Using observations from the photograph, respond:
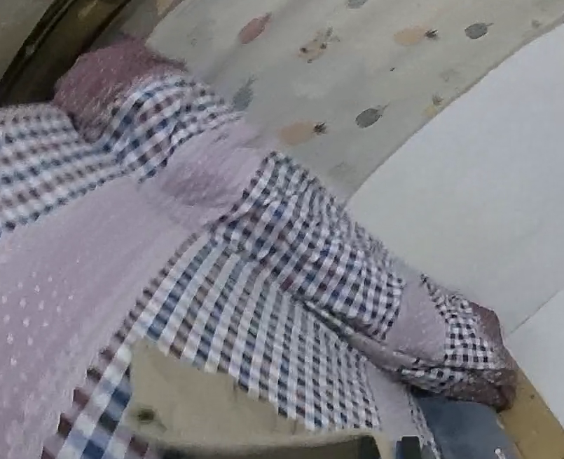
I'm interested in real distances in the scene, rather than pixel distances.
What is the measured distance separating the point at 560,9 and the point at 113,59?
1.72 meters

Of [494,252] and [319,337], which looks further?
[494,252]

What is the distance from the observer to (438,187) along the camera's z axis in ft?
5.57

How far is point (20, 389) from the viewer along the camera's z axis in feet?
1.35

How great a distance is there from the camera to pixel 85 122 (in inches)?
41.43

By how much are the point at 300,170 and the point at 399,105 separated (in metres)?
0.52

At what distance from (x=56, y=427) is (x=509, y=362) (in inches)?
61.47

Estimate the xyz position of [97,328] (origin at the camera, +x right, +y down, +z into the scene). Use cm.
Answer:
(-27.7, 12.6, 58.7)

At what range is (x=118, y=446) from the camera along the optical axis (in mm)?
453

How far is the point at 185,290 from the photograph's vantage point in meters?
0.88

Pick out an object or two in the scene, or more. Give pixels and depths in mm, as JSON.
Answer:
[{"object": "beige garment", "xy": [253, 420], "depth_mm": 681}]

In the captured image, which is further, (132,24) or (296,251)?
(132,24)

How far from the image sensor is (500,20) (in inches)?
58.64

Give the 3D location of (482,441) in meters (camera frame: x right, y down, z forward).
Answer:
(0.661, 0.697, 1.200)

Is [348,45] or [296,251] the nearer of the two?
[296,251]

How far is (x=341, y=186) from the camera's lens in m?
1.73

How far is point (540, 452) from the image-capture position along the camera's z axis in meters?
1.20

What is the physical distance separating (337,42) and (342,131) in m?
0.37
